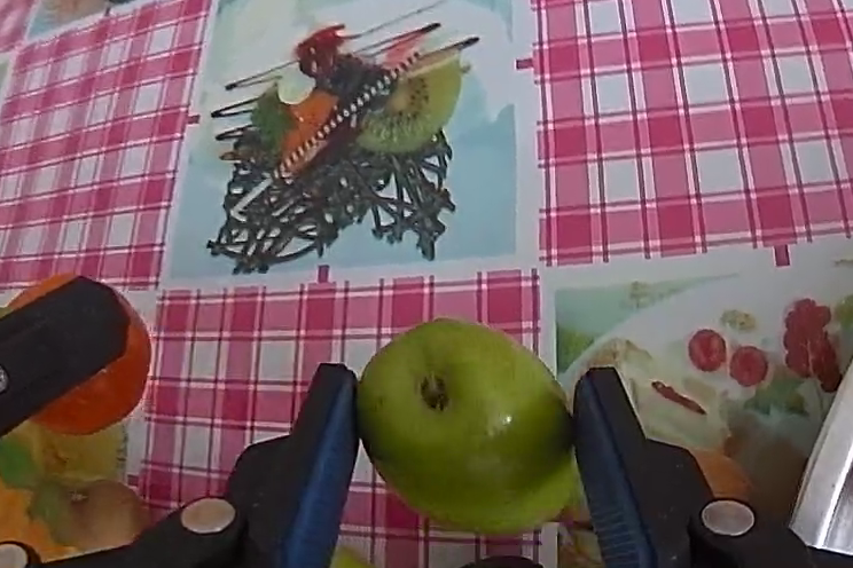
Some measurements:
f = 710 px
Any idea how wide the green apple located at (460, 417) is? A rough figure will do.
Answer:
33 millimeters
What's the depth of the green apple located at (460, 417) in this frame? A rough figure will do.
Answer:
109 millimeters
